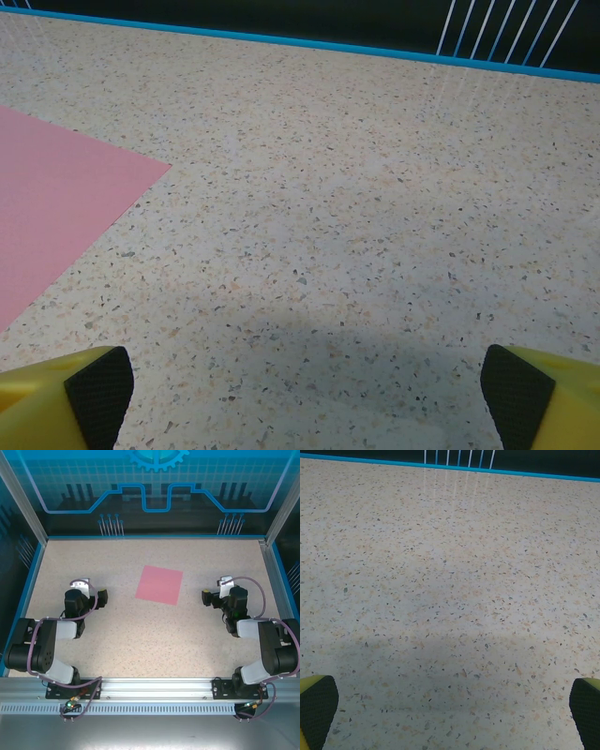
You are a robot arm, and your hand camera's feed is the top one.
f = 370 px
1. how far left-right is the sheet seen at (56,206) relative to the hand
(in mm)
Left: 159 millimeters.
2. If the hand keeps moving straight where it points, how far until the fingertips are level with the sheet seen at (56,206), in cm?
14.6 centimeters.
